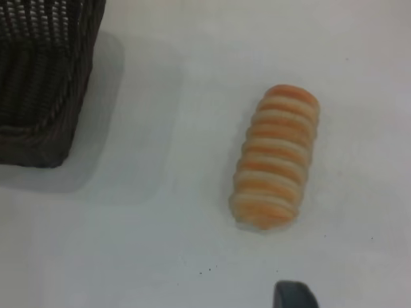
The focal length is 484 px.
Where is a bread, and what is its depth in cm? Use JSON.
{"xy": [275, 156], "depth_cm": 43.7}
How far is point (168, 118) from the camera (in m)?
0.51
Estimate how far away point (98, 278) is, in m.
0.44
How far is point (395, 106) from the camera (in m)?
0.50
